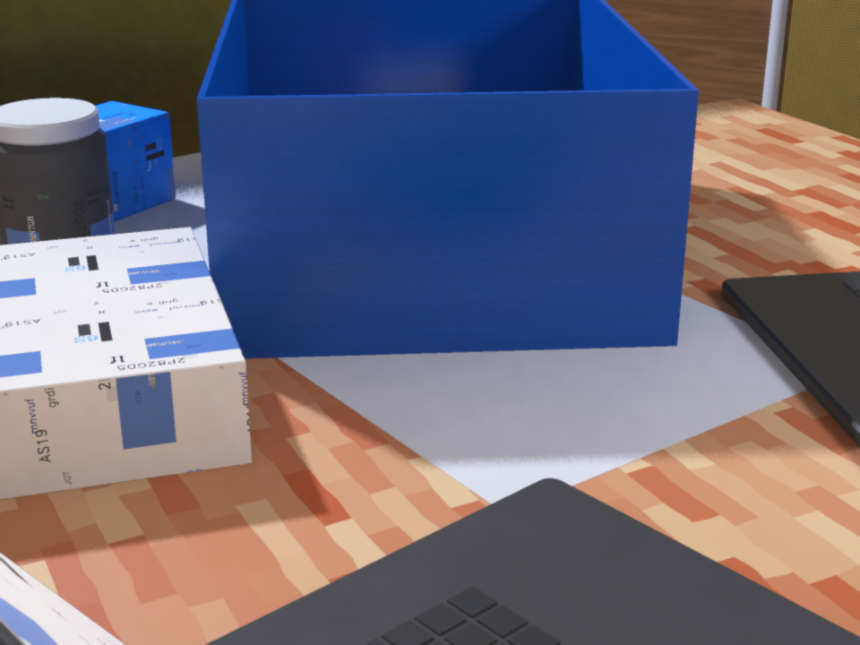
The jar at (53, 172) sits 93.1 centimeters from the camera.
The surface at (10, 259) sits 83.7 centimeters from the camera.
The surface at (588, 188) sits 81.9 centimeters from the camera.
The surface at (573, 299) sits 84.9 centimeters from the camera.
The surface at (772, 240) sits 105.0 centimeters from the camera.
